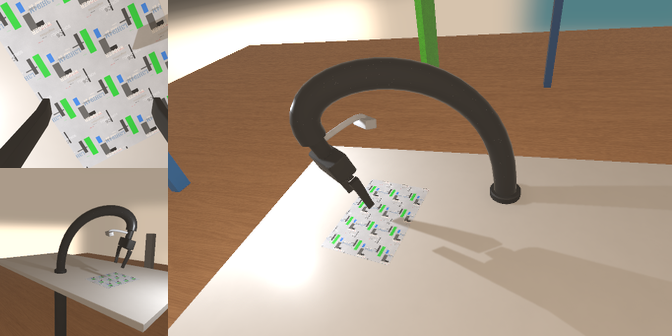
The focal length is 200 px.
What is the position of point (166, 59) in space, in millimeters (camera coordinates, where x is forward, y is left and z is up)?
(276, -120, 36)

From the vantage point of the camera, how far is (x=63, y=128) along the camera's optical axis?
301 millimetres

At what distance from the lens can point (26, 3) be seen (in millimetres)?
256

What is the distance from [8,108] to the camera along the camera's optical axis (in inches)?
11.51

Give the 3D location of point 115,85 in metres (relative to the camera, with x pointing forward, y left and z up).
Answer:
(0.285, -0.046, -0.002)

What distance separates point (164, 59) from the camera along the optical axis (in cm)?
27.6

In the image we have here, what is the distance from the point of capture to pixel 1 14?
10.22 inches

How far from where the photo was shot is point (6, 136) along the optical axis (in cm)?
30.4

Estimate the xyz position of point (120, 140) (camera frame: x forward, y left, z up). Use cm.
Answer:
(30.8, -5.7, -8.9)

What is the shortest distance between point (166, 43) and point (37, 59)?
0.594ft

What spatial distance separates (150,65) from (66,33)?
0.416 ft

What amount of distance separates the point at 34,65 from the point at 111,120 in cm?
13.7

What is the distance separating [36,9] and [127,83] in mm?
157

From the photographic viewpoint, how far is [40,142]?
307 millimetres

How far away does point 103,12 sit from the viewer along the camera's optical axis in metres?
0.259

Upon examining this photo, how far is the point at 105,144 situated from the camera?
310 millimetres
